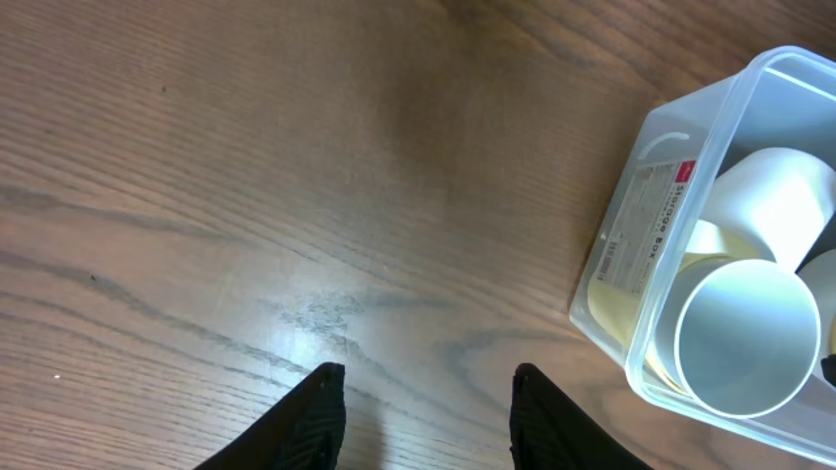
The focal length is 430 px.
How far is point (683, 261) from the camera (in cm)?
21.2
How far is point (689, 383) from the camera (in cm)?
20.2
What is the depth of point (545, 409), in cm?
7.1
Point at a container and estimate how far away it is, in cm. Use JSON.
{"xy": [767, 109], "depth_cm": 23.0}
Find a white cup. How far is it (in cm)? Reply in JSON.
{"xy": [738, 328], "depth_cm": 21.8}
